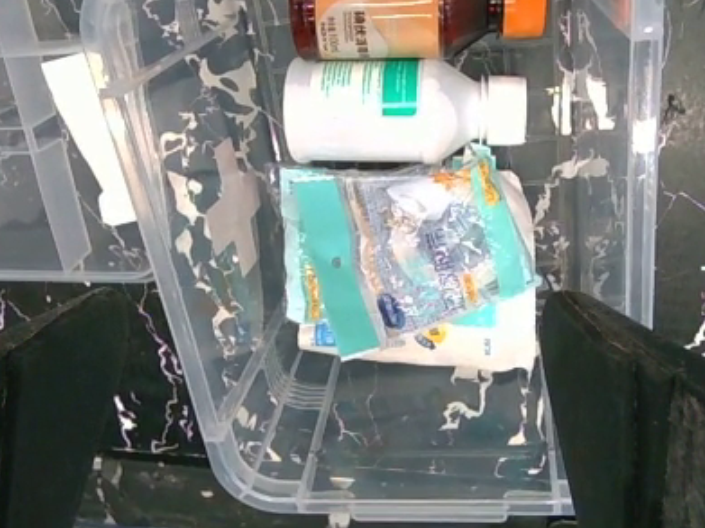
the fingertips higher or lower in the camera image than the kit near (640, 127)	lower
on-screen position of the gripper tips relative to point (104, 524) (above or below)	above
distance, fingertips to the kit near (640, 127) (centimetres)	10.9
